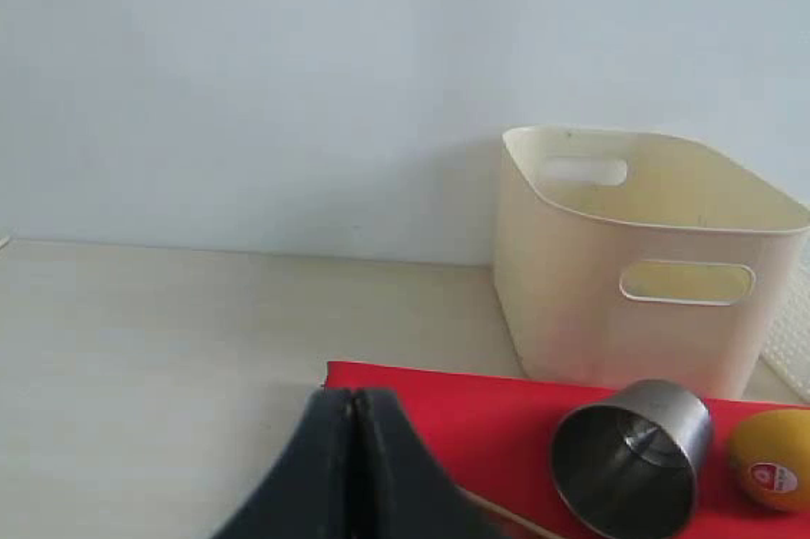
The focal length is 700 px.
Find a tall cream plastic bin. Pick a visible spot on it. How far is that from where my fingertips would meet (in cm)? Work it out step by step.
Where the fingertips would meet: pixel (358, 440), depth ≈ 12.0 cm
Tall cream plastic bin: pixel (645, 254), depth ≈ 42.9 cm
Forward = object depth − fingertip depth = 42.9 − 12.0 = 30.9 cm
Right of the fingertips ≈ 17.8 cm
Down from the fingertips ≈ -3.0 cm
Straight-line distance = √(forward² + right² + down²) = √(30.9² + 17.8² + (-3.0)²) = 35.8 cm
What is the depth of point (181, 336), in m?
0.548
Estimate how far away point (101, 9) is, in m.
0.602
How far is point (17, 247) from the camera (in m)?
0.683
